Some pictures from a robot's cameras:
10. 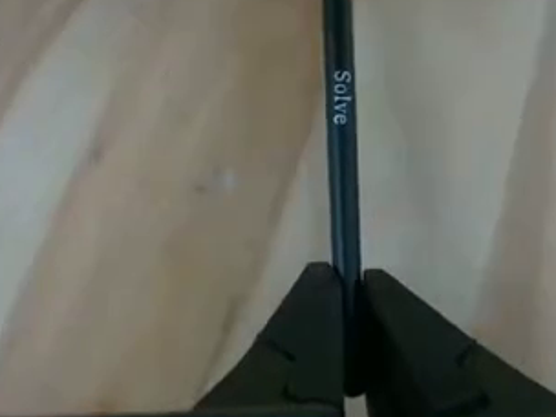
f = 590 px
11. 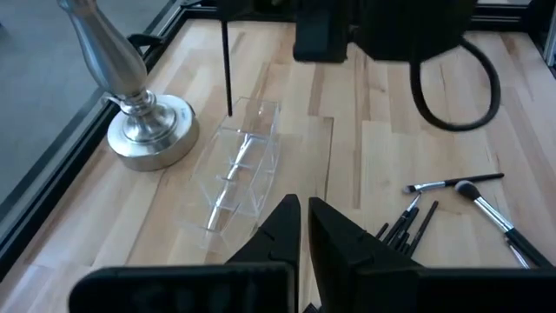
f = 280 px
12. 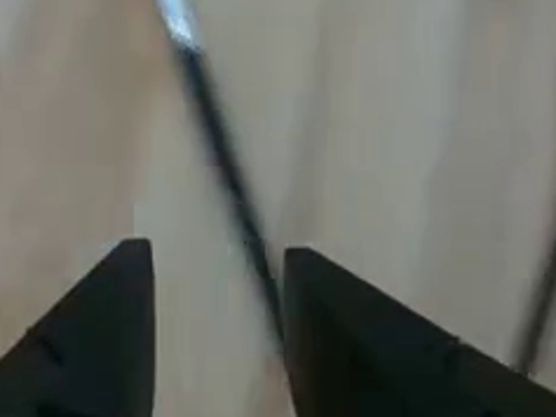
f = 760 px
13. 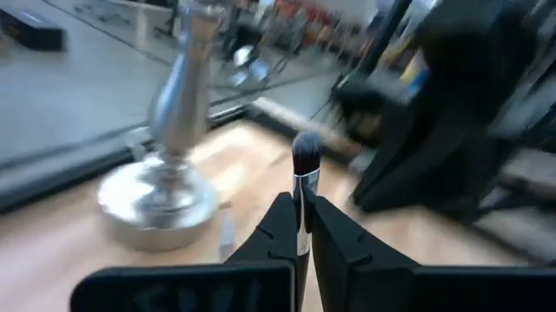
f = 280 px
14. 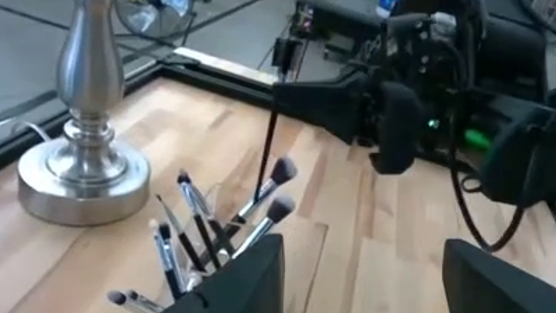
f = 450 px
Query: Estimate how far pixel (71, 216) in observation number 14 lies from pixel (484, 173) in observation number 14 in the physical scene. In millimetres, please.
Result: 379 millimeters
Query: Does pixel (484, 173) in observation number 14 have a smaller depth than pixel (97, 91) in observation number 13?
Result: yes
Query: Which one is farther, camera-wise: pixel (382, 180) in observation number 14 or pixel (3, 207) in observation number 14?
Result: pixel (382, 180) in observation number 14
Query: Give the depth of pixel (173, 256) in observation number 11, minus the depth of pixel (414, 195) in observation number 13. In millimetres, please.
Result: 170 millimeters
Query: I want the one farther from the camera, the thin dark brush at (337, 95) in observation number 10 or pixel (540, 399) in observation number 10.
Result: the thin dark brush at (337, 95) in observation number 10
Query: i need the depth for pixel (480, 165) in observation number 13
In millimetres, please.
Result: 154 millimeters
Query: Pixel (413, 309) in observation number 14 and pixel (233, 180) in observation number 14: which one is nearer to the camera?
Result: pixel (413, 309) in observation number 14
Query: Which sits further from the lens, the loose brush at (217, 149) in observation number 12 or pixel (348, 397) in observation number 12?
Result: the loose brush at (217, 149) in observation number 12
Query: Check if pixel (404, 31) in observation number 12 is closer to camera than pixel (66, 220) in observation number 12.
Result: no
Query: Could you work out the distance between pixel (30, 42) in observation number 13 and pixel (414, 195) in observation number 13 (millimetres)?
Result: 3519 millimeters
